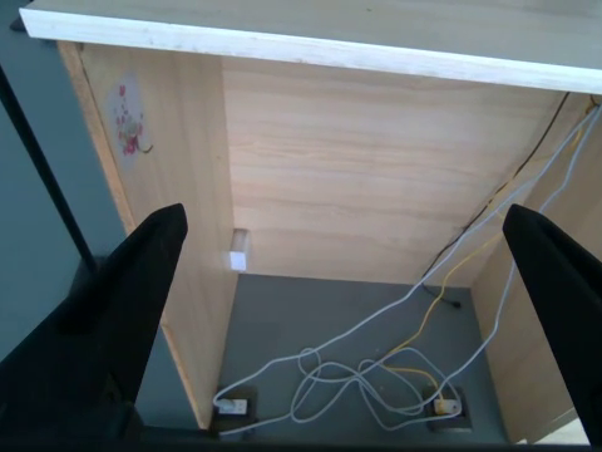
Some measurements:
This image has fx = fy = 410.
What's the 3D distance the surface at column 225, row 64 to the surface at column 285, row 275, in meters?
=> 0.704
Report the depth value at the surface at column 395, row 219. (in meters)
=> 1.150
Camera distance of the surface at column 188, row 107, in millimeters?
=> 648
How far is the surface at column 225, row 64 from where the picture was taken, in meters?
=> 0.851
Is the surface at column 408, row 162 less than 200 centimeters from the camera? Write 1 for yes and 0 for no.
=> 1
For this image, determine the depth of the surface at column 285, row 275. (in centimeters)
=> 136.0
